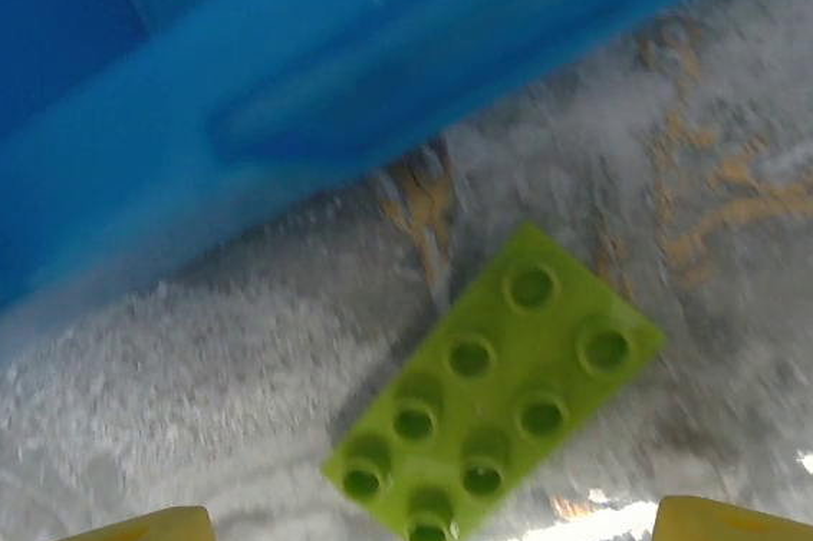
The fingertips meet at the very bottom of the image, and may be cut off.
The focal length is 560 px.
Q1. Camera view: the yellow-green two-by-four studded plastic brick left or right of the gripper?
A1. right

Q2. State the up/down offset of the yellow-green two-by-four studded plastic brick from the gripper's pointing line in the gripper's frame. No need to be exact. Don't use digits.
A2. up by two centimetres

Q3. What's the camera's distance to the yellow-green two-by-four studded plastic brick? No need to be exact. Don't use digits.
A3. ten centimetres

